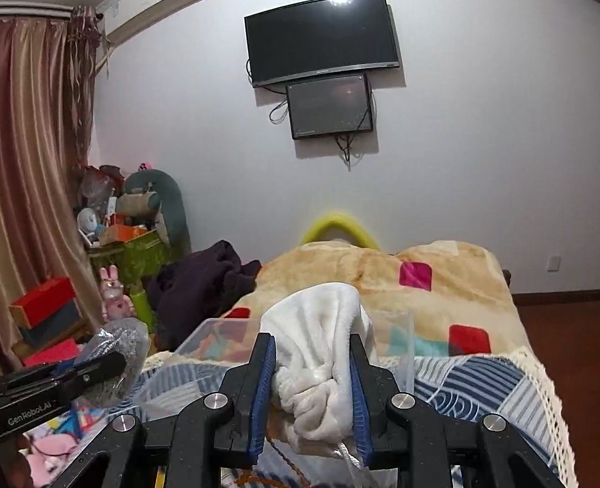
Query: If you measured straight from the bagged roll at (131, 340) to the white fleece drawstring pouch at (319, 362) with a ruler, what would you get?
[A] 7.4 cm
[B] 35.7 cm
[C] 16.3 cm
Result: [C] 16.3 cm
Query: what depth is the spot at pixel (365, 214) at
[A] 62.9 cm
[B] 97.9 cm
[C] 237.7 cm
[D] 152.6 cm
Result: [D] 152.6 cm
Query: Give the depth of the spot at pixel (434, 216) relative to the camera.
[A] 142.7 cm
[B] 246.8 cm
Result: [A] 142.7 cm
